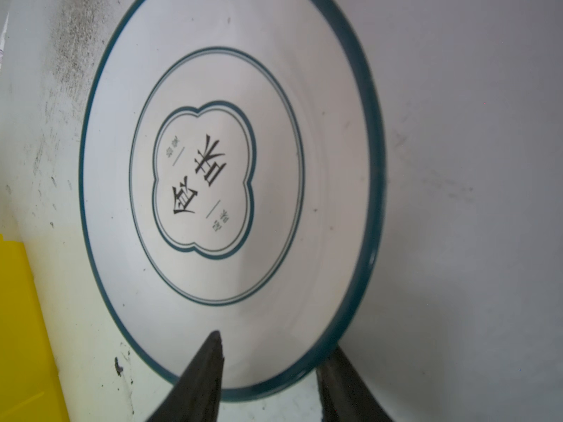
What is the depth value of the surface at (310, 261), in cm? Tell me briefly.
Relative to the camera, the surface at (310, 261) sits at a depth of 9.6cm.
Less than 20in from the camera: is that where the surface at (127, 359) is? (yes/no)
Yes
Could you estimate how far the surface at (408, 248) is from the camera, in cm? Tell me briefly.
In this image, the depth of the surface at (408, 248) is roughly 8.4cm.
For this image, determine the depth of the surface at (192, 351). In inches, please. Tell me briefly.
The estimated depth of the surface at (192, 351) from the camera is 5.0in.
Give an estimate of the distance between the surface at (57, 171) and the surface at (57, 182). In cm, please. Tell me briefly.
The distance from the surface at (57, 171) to the surface at (57, 182) is 1.0cm.
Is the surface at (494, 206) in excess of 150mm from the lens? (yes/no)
No
